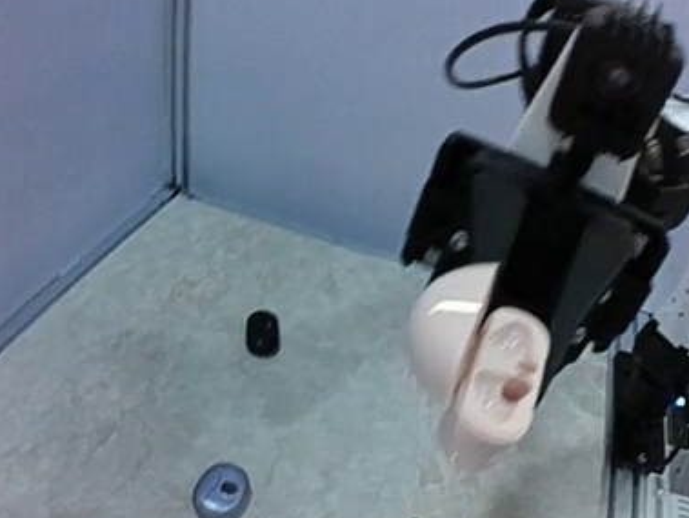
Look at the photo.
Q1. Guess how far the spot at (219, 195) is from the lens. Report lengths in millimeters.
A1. 1049mm

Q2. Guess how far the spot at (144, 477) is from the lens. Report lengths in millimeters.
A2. 570mm

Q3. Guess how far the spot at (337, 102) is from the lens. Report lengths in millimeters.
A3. 878mm

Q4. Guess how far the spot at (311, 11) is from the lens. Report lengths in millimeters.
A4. 815mm

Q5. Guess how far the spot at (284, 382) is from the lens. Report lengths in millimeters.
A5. 699mm

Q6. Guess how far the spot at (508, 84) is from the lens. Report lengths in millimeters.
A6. 774mm

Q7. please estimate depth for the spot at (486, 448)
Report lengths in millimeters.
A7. 149mm

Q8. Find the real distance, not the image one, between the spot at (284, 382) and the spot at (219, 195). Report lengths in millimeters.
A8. 455mm

